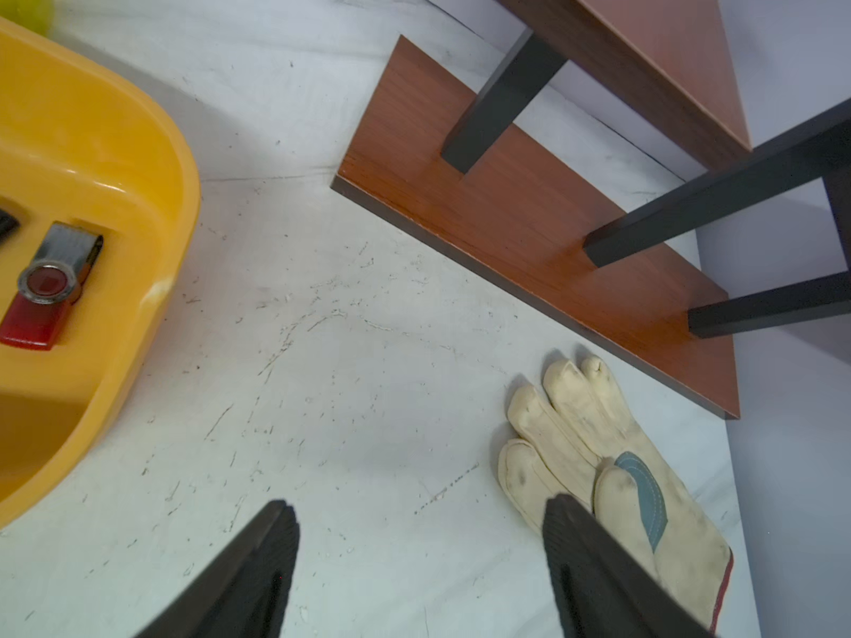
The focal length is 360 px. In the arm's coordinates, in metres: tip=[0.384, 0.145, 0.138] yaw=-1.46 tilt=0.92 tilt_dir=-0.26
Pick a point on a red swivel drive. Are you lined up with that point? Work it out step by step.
Red swivel drive: at (45, 287)
Spot straight below the gripper: (323, 487)
Gap right in the image ≈ -0.134 m
Gap up in the image ≈ 0.077 m
Image right, in the arm's axes = (cos(yaw), sin(yaw)) = (cos(-1.46), sin(-1.46)) = (0.111, -0.994)
Image up, in the arm's axes = (-sin(yaw), cos(yaw)) = (0.994, 0.111)
Move = gap right × image right + gap up × image up = -0.134 × (0.111, -0.994) + 0.077 × (0.994, 0.111) = (0.062, 0.142) m
Target = tip + move = (0.384, 0.145) + (0.062, 0.142) = (0.446, 0.287) m
Length of the move = √(0.062² + 0.142²) = 0.155 m
Lined up (within 0.02 m)? 0.155 ≥ 0.02, so no
